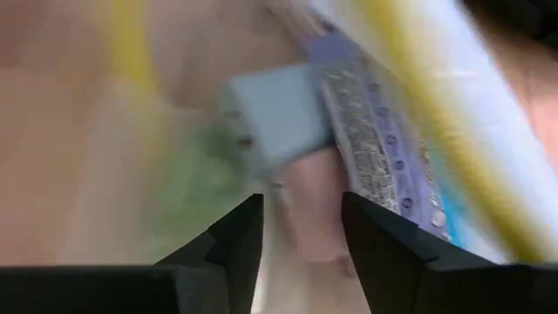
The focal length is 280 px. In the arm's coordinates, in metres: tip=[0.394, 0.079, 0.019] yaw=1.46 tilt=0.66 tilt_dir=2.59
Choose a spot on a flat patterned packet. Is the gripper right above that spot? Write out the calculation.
Flat patterned packet: pixel (366, 131)
Going straight down, the gripper lands at: (303, 206)
Offset right in the picture ~ 0.023 m
Offset up in the picture ~ 0.030 m
Picture right, in the arm's axes = (cos(yaw), sin(yaw)) = (cos(1.46), sin(1.46)) = (0.111, 0.994)
Picture up, in the arm's axes = (-sin(yaw), cos(yaw)) = (-0.994, 0.111)
Move = offset right * picture right + offset up * picture up = 0.023 * (0.111, 0.994) + 0.030 * (-0.994, 0.111) = (-0.027, 0.026) m
New position = tip + move = (0.394, 0.079) + (-0.027, 0.026) = (0.367, 0.105) m
Length of the move = sqrt((-0.027)**2 + 0.026**2) = 0.037 m
Lined up (within 0.02 m)? 0.037 >= 0.02, so no
